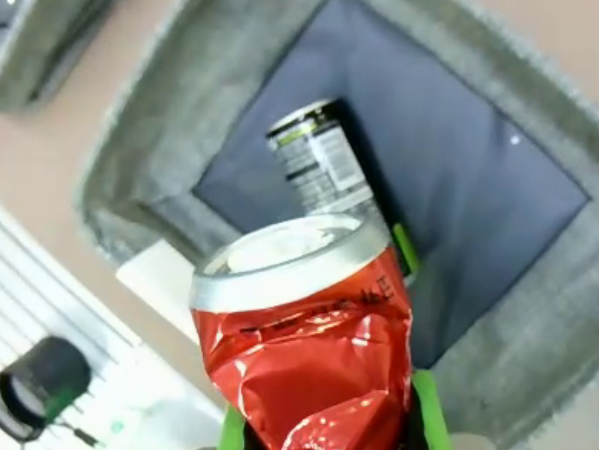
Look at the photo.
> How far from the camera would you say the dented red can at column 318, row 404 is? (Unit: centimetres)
12.0
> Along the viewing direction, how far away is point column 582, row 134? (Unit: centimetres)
27.9
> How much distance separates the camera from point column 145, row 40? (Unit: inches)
14.1
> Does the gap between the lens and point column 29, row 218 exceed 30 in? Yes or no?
no
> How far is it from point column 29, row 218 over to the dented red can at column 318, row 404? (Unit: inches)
13.9
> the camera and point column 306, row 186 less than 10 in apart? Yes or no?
no
